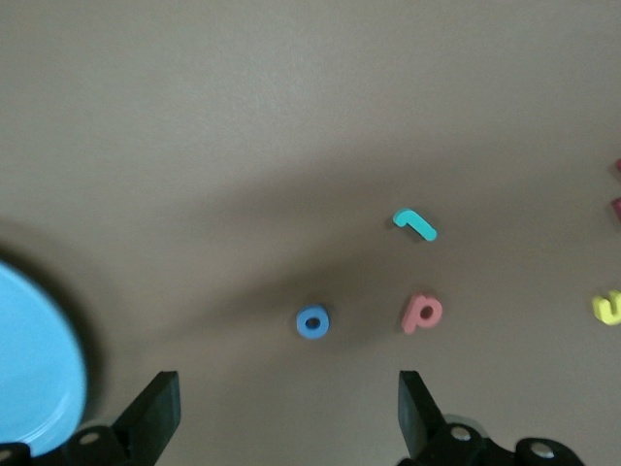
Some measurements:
Is pixel (x=459, y=234) out past 500 millimeters from the camera? Answer in JSON. -> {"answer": false}
From where this photo was taken, how far away is pixel (x=77, y=52) in millimetres? A rough figure will do. Answer in JSON. -> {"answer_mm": 231}
How do pixel (x=33, y=275) and pixel (x=599, y=447) compare, which is closer to the camera? Answer in JSON. -> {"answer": "pixel (x=33, y=275)"}
Determine whether pixel (x=335, y=422) is located at a distance greater than 500 millimeters from the camera. Answer in JSON. -> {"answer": false}
